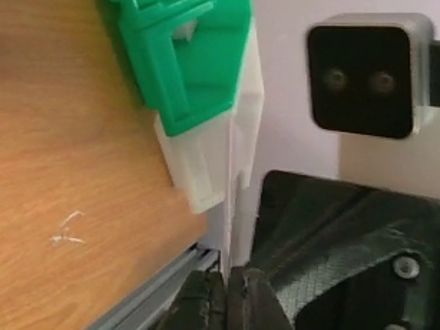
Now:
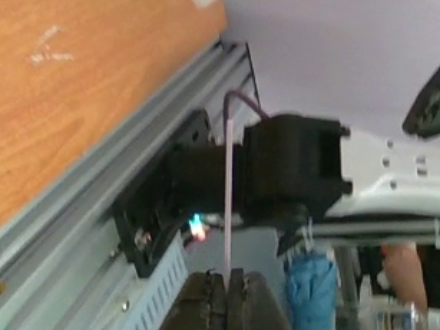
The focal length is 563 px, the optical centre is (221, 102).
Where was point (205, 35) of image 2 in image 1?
[187, 237]
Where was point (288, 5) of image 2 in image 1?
hidden
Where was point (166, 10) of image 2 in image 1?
[163, 209]
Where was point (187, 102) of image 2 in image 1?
[160, 304]
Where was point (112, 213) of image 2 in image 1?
out of view
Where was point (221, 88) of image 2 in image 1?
hidden
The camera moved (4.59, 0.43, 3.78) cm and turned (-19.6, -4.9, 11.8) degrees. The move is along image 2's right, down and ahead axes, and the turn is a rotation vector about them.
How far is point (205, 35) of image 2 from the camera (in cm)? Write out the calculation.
In image 1: (187, 237)
Lens distortion: small
With the camera's turn undone = (187, 237) rotated by (19.6, 4.9, -11.8) degrees = (244, 42)
Shift in x = 244 - 205 = 39 px
Pixels from centre = 244 - 221 = 23 px
Depth = (focal length * move right - pixels from centre * move ahead) / shift = (563 * 4.59 - 23 * 3.78) / 39 = (2584.17 - 86.94) / 39 = 2497.23 / 39 = 64.0 cm
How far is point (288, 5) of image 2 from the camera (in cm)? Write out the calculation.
In image 1: hidden, so can't triangulate
Depth by eye: about 73.2 cm
